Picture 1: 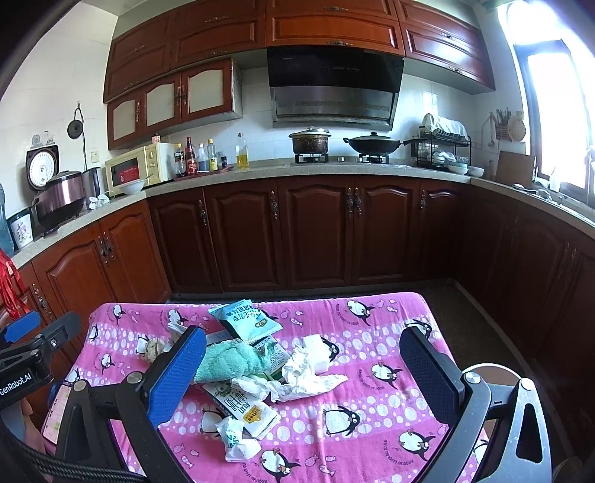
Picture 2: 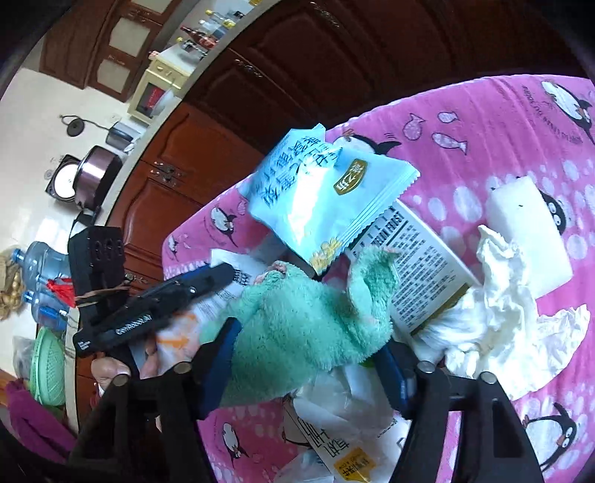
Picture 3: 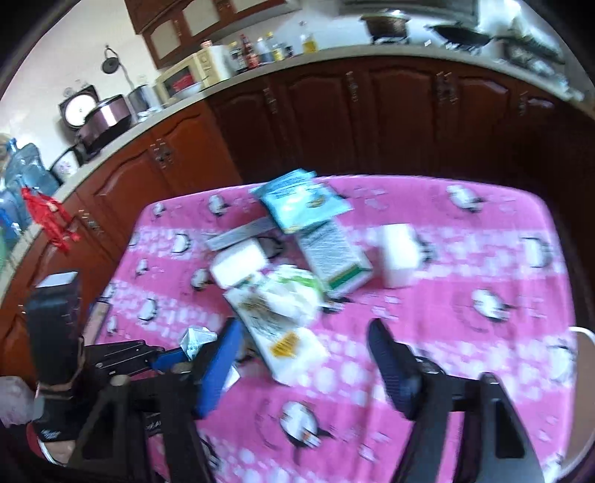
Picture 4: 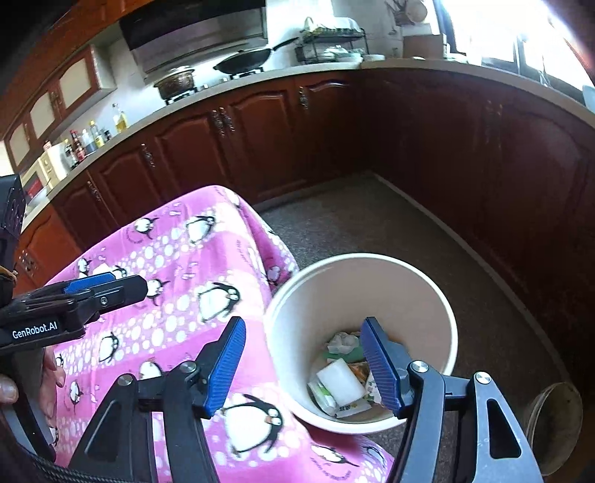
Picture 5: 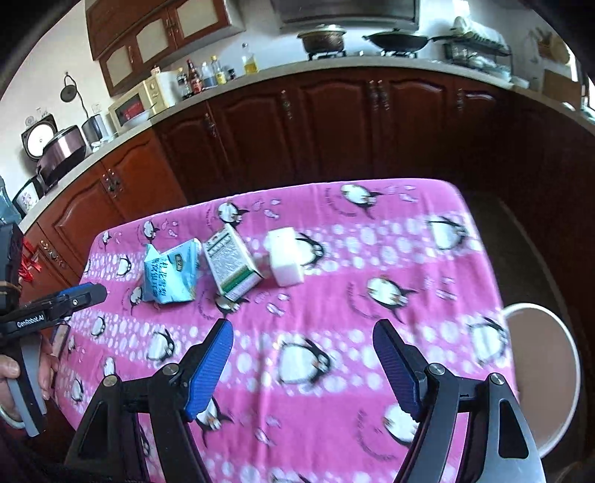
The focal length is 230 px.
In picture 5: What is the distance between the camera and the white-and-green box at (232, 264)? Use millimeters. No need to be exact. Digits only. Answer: 272
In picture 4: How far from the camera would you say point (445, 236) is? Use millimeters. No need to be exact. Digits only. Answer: 948
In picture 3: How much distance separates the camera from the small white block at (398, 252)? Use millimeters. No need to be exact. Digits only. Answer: 213
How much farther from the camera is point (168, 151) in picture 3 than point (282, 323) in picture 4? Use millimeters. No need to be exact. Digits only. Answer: 494
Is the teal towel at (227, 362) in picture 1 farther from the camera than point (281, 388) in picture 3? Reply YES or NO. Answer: YES
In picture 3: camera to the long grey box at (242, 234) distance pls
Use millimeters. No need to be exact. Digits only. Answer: 302
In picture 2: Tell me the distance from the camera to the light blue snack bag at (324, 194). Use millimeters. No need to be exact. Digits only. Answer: 119
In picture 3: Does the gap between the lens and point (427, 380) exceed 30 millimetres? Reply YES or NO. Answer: YES
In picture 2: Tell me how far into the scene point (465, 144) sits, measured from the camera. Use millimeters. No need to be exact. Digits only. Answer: 106
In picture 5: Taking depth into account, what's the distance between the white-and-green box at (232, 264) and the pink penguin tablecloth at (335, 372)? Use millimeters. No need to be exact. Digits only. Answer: 170
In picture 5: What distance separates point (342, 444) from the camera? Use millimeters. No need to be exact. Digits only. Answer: 145
